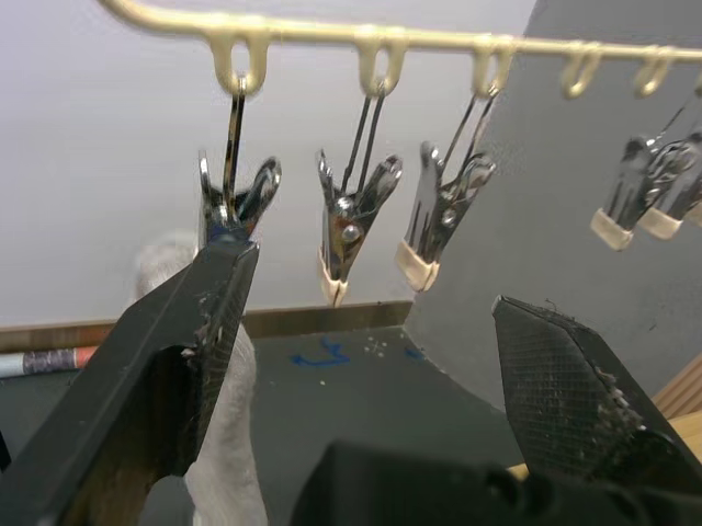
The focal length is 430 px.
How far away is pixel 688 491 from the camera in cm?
6.1

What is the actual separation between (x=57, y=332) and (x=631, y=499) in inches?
39.34

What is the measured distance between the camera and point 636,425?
0.208ft

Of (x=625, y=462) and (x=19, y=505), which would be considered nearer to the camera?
(x=19, y=505)

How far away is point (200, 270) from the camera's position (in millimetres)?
78

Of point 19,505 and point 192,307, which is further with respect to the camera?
point 192,307

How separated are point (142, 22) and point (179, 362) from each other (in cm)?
8.5

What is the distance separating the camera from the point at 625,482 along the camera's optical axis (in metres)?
0.07

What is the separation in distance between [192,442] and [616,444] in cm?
6.7

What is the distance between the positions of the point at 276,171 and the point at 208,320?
10.7 cm

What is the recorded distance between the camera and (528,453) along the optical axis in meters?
0.08

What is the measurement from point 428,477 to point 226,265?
0.05 metres

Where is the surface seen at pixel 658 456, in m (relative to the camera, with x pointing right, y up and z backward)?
(0.046, -0.029, -0.063)

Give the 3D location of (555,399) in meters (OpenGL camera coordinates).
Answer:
(0.038, -0.026, -0.079)

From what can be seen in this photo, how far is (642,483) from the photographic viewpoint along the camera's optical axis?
65mm

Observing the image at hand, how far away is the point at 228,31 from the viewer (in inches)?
4.38

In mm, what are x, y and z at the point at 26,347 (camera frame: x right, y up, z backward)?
(-627, -172, -830)

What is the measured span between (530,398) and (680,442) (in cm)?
2.6

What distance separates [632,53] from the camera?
7.35 inches

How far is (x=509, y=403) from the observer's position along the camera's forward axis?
0.09 metres

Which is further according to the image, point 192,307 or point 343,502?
point 192,307
